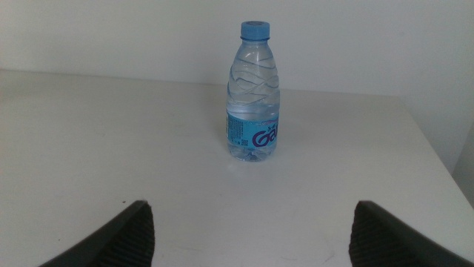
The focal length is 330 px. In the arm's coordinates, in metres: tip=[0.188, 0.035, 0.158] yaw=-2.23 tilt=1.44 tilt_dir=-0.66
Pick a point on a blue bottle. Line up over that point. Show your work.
Blue bottle: pixel (254, 93)
Spot straight below the gripper: below the image
Gap right in the image ≈ 0.011 m
Gap up in the image ≈ 0.265 m
Image right, in the arm's axes = (cos(yaw), sin(yaw)) = (cos(-2.23), sin(-2.23)) = (-0.612, -0.790)
Image up, in the arm's axes = (-sin(yaw), cos(yaw)) = (0.790, -0.612)
Move = gap right × image right + gap up × image up = 0.011 × (-0.612, -0.790) + 0.265 × (0.790, -0.612) = (0.203, -0.171) m
New position = tip + move = (0.188, 0.035) + (0.203, -0.171) = (0.391, -0.136) m
Length of the move = √(0.203² + (-0.171)²) = 0.265 m
Already lined up (within 0.02 m)? 0.265 ≥ 0.02, so no
